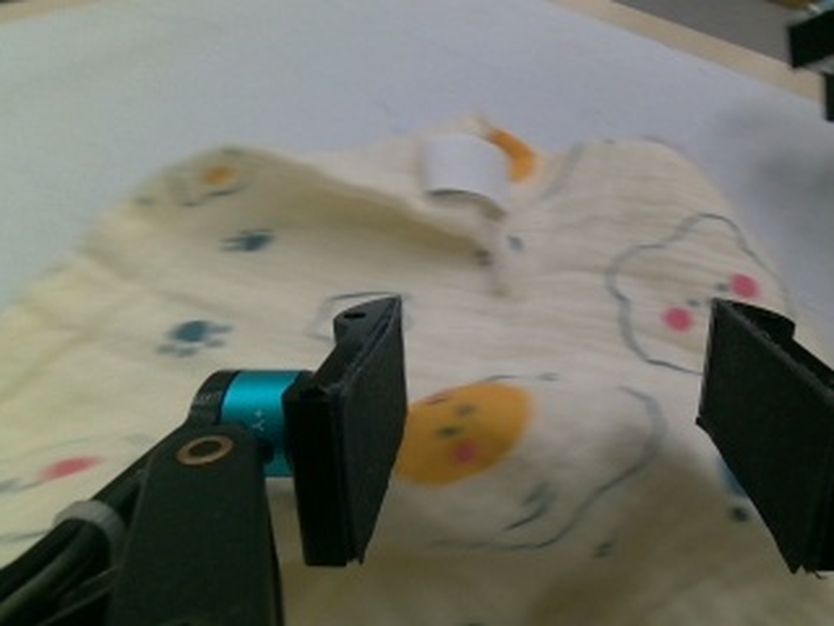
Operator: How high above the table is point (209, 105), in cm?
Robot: 0.0
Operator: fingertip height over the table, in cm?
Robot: 5.3
